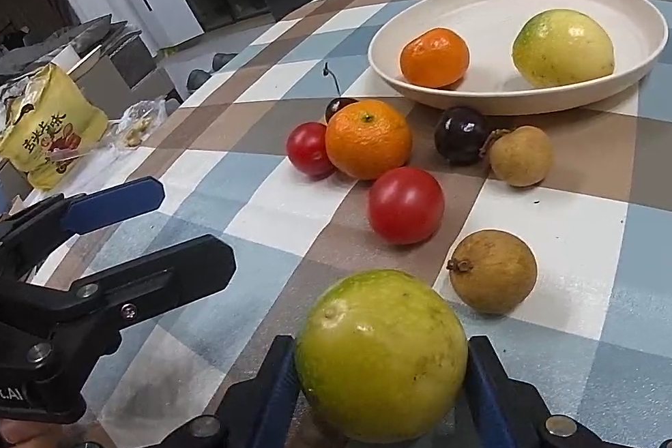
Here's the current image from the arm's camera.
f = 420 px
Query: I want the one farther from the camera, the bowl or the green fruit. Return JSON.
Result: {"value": "bowl"}
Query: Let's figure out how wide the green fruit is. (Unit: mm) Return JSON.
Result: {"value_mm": 48}
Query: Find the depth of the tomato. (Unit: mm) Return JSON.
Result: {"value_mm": 204}
